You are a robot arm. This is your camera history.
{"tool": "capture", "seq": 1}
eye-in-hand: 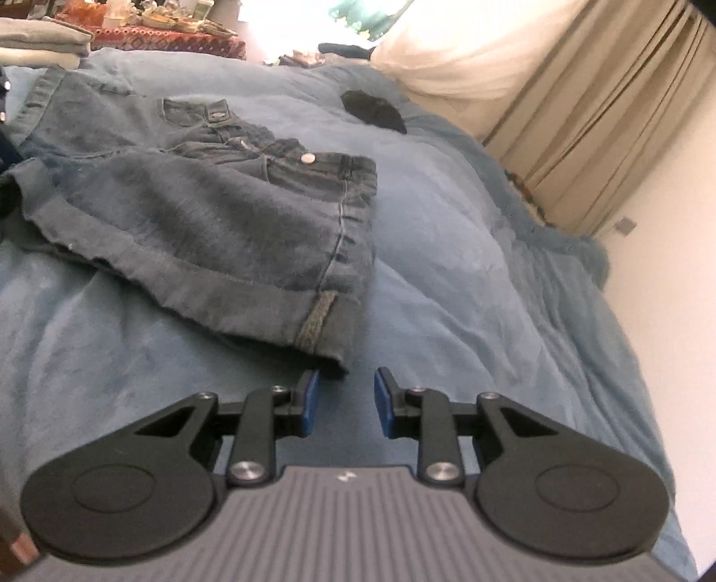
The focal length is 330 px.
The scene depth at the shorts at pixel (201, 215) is 21 centimetres.
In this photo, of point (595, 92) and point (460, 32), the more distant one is point (460, 32).
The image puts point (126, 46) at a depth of 87 centimetres.
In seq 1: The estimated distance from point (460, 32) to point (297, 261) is 165 centimetres.
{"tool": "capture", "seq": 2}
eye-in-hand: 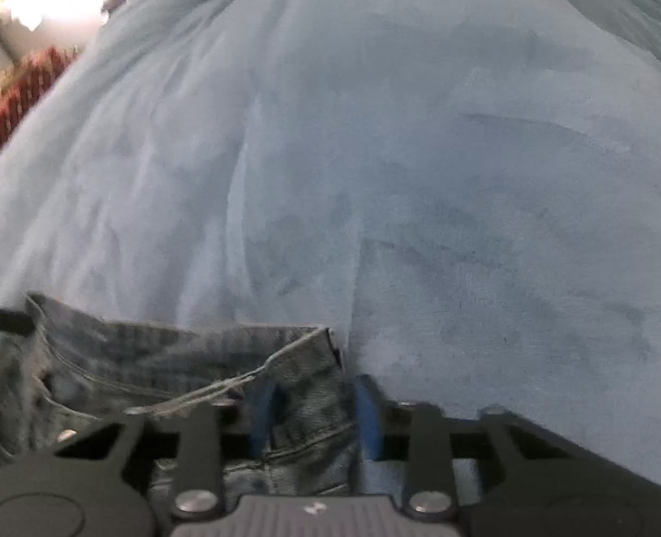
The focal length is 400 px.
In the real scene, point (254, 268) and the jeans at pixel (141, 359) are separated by 7 centimetres, point to point.
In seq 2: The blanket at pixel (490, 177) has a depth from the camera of 17 centimetres.
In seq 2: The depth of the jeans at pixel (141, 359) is 17 centimetres.
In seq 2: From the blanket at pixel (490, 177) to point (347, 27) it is 19 centimetres.
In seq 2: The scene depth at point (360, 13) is 28 centimetres.
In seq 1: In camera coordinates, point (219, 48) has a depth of 131 centimetres.
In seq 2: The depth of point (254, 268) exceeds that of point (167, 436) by 12 centimetres.
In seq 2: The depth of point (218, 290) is 20 centimetres.
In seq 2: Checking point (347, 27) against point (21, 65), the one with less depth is point (347, 27).
